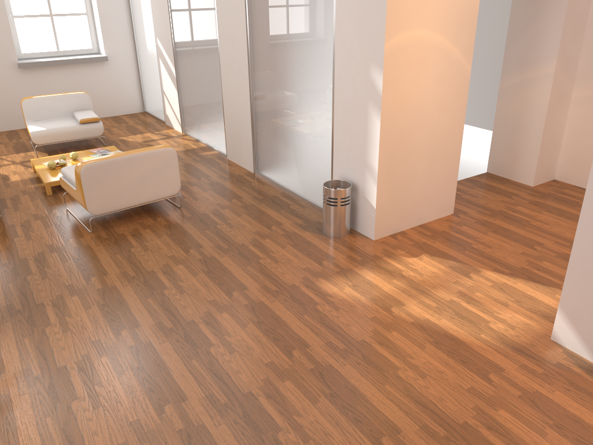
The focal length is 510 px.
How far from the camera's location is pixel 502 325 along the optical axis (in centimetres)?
331

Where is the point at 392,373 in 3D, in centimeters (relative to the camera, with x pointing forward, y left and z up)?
(292, -55, -86)

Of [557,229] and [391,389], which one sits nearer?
[391,389]

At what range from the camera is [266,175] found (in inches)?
231

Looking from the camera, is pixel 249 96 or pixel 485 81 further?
pixel 485 81

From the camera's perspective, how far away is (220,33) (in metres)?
5.92

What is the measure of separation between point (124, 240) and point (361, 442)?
9.47ft

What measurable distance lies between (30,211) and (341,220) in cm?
313

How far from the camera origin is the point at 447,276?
12.7 ft

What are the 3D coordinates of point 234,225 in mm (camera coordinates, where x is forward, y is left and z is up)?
(4770, 578, -24)

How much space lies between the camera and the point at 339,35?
13.7ft

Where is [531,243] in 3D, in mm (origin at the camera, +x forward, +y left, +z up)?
(4354, -1996, -174)

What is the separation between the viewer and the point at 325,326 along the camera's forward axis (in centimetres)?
333

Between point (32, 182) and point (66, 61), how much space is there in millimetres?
3116

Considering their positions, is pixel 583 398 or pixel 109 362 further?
pixel 109 362

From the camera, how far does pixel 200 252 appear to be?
4289 mm

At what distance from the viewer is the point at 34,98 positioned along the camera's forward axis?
7.09m

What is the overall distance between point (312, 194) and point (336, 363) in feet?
7.88

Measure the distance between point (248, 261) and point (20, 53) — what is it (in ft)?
20.9

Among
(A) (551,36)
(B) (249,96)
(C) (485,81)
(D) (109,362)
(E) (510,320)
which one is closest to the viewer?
(D) (109,362)

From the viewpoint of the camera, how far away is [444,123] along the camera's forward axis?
4422mm

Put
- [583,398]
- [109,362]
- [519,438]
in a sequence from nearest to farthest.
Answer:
[519,438] < [583,398] < [109,362]

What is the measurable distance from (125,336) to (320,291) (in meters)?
1.35
